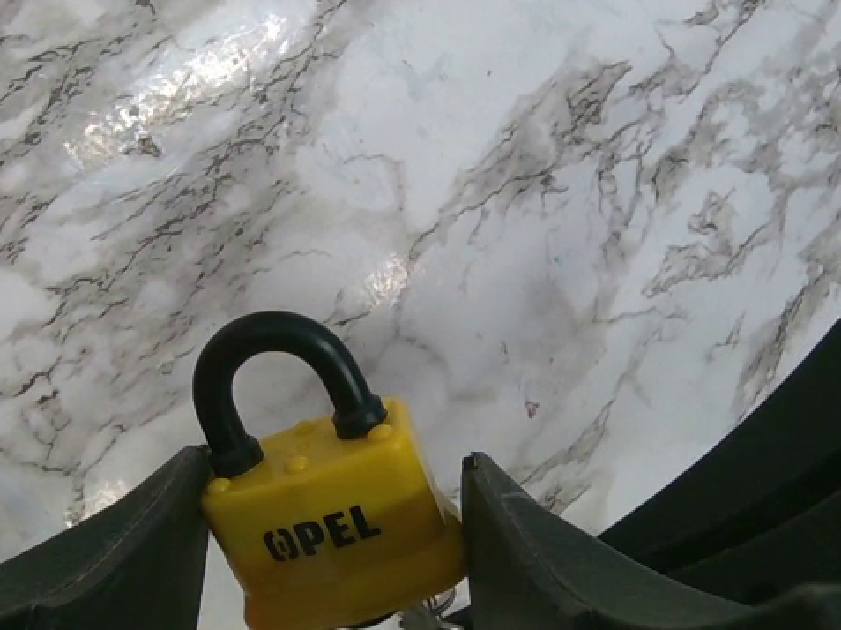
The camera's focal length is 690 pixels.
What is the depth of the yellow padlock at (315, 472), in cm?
13.5
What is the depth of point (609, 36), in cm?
28.9
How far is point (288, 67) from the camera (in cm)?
23.1
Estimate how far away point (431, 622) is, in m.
0.176
